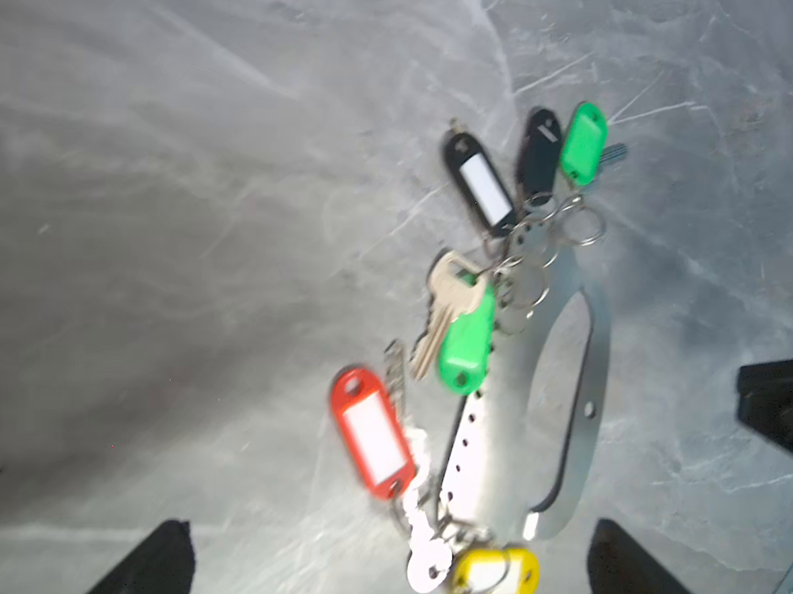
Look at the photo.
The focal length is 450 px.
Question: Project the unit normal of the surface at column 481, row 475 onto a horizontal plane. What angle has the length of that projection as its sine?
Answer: 3°

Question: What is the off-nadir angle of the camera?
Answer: 28°

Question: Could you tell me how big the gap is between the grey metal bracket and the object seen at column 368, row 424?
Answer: 0.02 m

